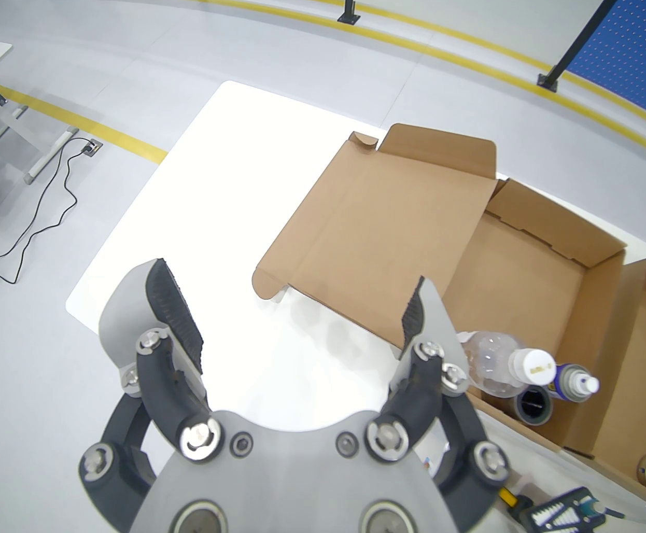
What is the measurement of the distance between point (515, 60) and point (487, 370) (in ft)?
7.893

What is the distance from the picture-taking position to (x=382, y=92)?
5.263ft

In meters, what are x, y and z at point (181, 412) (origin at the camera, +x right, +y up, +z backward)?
(-0.040, -0.041, -0.064)

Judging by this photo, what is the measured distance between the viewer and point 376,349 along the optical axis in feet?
1.284

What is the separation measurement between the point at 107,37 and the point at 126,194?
1.777 m

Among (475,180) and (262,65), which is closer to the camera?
(475,180)

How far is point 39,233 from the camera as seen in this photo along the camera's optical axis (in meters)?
1.274

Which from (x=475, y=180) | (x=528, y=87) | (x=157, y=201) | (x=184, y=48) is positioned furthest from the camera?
(x=184, y=48)

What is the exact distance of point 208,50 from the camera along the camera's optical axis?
1708 mm

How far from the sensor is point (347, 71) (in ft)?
5.449

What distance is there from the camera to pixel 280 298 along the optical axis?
41.3 cm

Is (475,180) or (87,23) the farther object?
(87,23)

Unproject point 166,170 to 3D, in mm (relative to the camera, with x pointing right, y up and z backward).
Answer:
(-324, 199, -485)

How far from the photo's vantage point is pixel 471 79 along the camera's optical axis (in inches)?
64.45

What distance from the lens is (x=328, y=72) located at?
1.659 meters

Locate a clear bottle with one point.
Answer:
(487, 358)

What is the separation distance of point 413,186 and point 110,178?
1.771 meters

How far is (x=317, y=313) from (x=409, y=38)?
2283mm

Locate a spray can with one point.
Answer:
[574,382]
